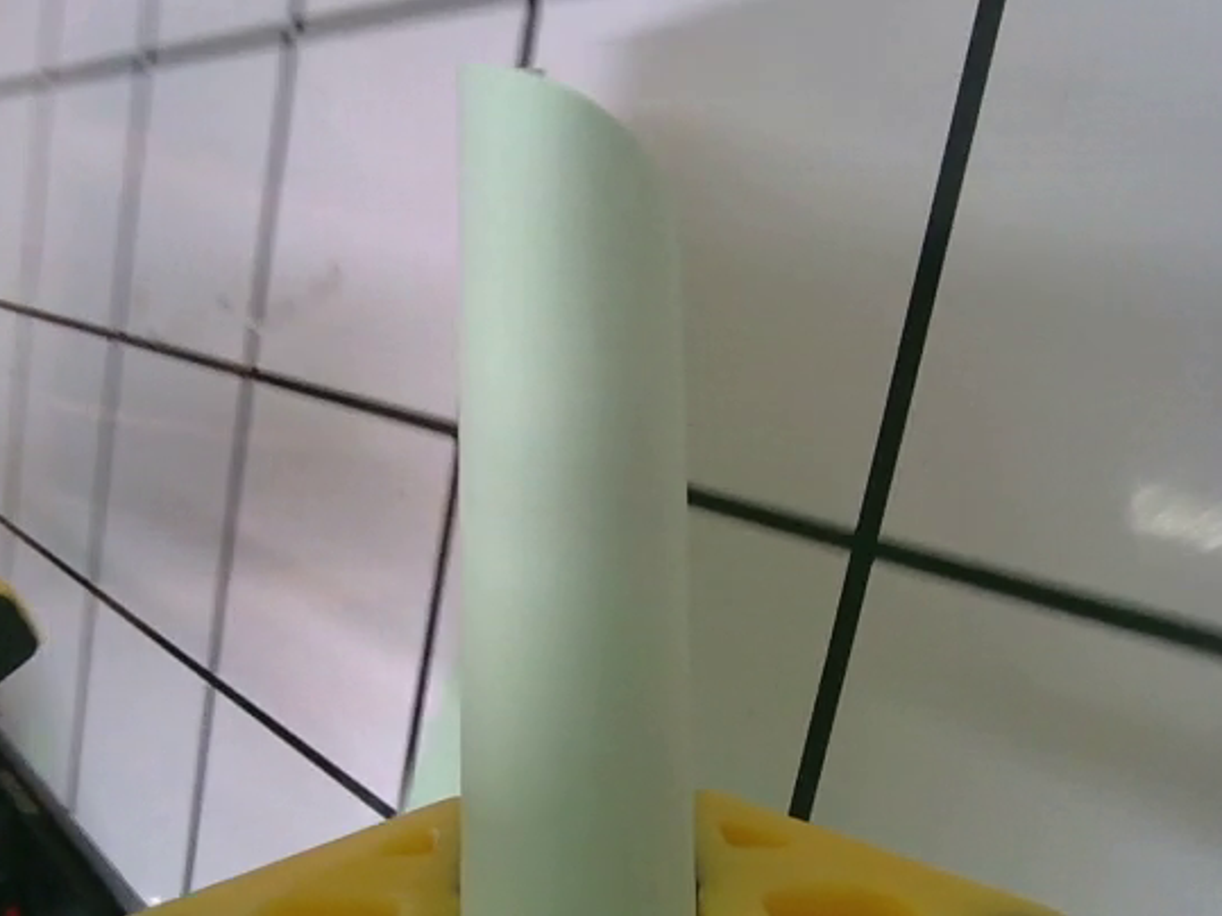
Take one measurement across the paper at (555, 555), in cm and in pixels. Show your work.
Real size ≈ 1.6 cm
Endpoints: (462, 556), (684, 554)
Size in the image = √((684 - 462)² + (556 - 554)²) = 222 px
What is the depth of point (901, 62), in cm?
14.3
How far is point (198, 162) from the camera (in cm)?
29.6
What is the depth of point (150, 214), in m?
0.320
